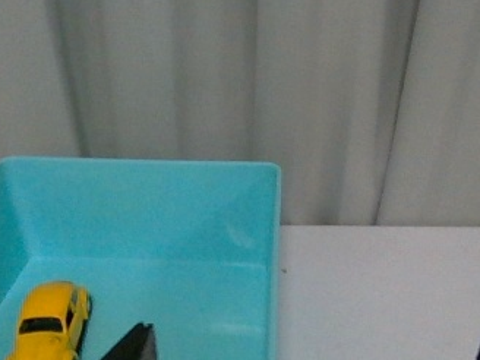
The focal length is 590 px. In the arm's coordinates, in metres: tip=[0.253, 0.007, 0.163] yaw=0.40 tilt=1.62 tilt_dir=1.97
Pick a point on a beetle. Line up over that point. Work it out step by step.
Beetle: at (49, 338)
Spot straight below the gripper: below the picture
Gap right in the picture: about -0.146 m
Gap up in the picture: about 0.234 m
Picture right, in the arm's axes = (cos(yaw), sin(yaw)) = (cos(0.40), sin(0.40)) = (0.921, 0.389)
Picture up, in the arm's axes = (-sin(yaw), cos(yaw)) = (-0.389, 0.921)
Move = gap right * picture right + gap up * picture up = -0.146 * (0.921, 0.389) + 0.234 * (-0.389, 0.921) = (-0.225, 0.159) m
Target = tip + move = (0.253, 0.007) + (-0.225, 0.159) = (0.028, 0.166) m
Length of the move = sqrt((-0.225)^2 + 0.159^2) = 0.276 m
Lined up to begin with (within 0.02 m)? 0.276 >= 0.02, so no
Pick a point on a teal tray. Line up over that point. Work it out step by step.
Teal tray: at (230, 192)
Spot straight below the gripper: below the picture
Gap right in the picture: about -0.025 m
Gap up in the picture: about 0.364 m
Picture right, in the arm's axes = (cos(yaw), sin(yaw)) = (cos(0.40), sin(0.40)) = (0.921, 0.389)
Picture up, in the arm's axes = (-sin(yaw), cos(yaw)) = (-0.389, 0.921)
Move = gap right * picture right + gap up * picture up = -0.025 * (0.921, 0.389) + 0.364 * (-0.389, 0.921) = (-0.165, 0.326) m
Target = tip + move = (0.253, 0.007) + (-0.165, 0.326) = (0.088, 0.333) m
Length of the move = sqrt((-0.165)^2 + 0.326^2) = 0.365 m
Lined up to begin with (within 0.02 m)? 0.365 >= 0.02, so no
